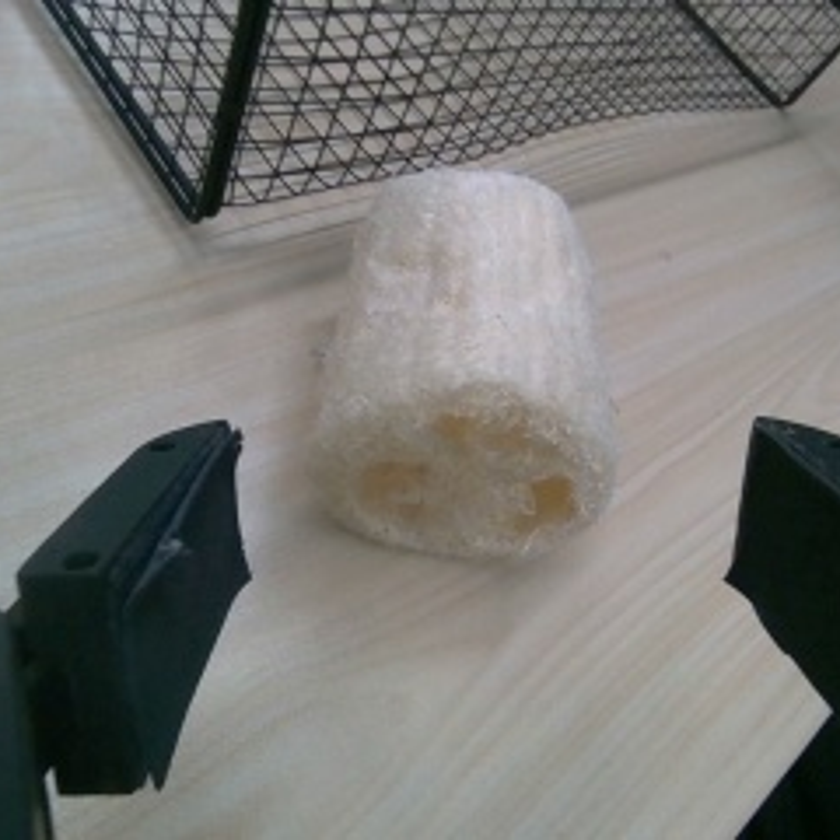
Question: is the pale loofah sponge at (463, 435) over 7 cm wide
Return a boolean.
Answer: false

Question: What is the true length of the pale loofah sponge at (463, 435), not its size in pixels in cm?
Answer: 9.2 cm

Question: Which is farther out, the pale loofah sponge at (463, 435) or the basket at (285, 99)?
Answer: the basket

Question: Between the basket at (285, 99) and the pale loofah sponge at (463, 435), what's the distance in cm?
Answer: 16.8 cm

